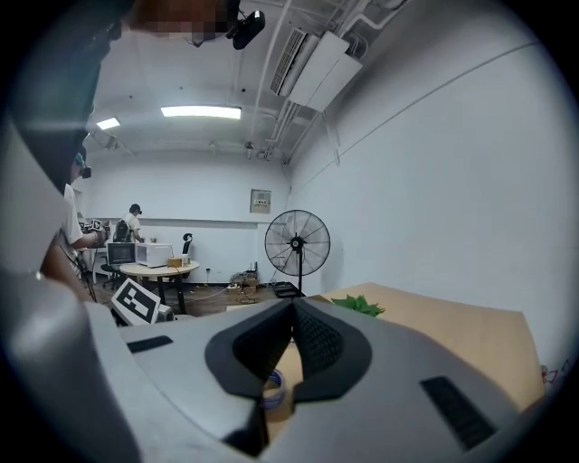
Depth estimate for the spot at pixel 318,130, please. I need it in feet. A rough figure will do. Digits only. Answer: 6
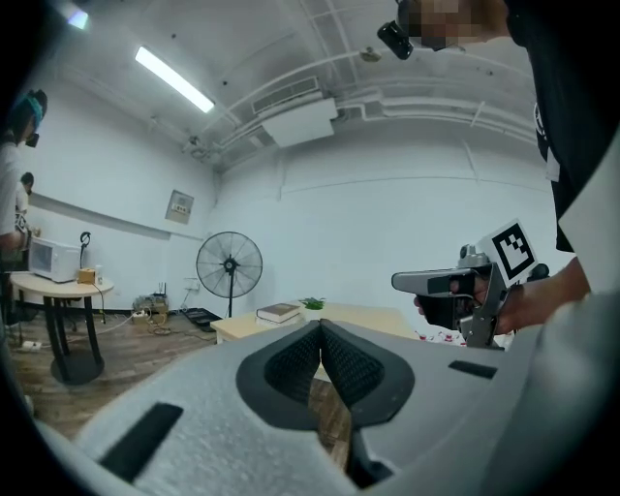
Depth estimate for the spot at pixel 322,140, please. I need it in feet. A rough figure will do. Digits only. Answer: 6
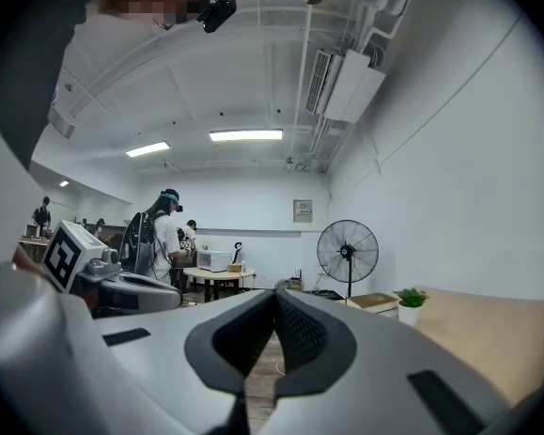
Depth estimate for the spot at pixel 367,158, please. I need it in feet. A rough figure will do. Digits only. Answer: 6
